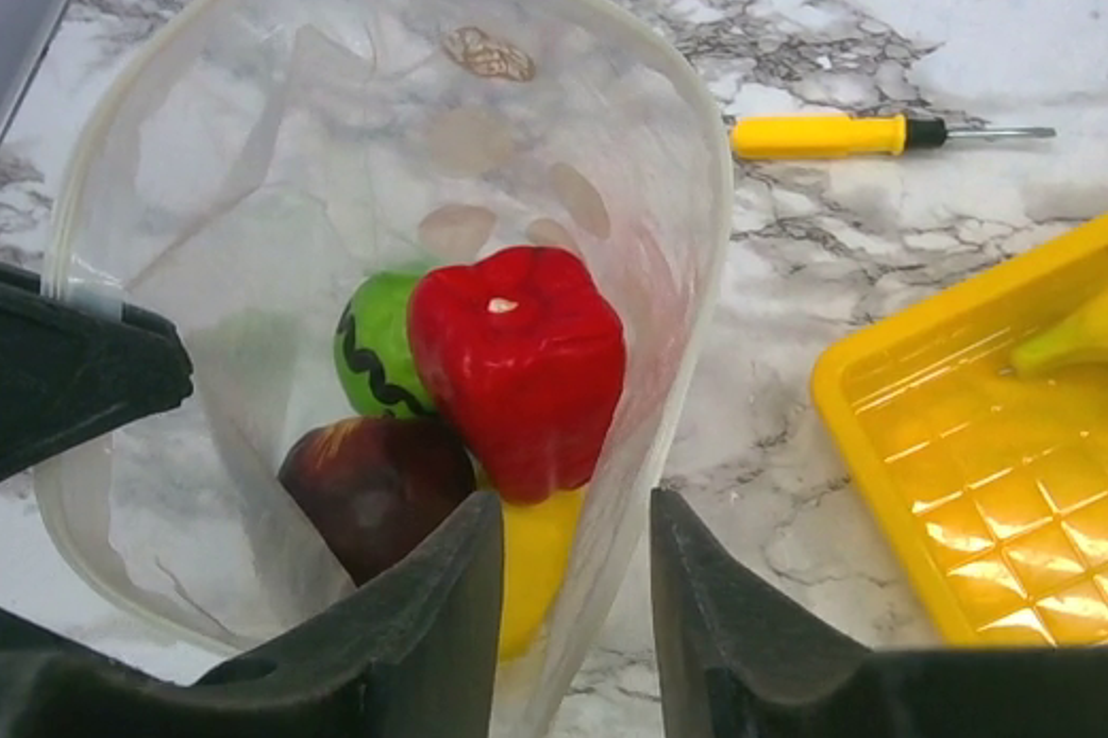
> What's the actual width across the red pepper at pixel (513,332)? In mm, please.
Something like 65 mm.
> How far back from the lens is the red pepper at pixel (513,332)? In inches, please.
About 10 in from the camera.
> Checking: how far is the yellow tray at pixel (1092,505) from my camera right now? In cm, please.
35 cm.
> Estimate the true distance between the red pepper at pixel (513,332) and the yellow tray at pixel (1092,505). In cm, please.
Best guess: 26 cm.
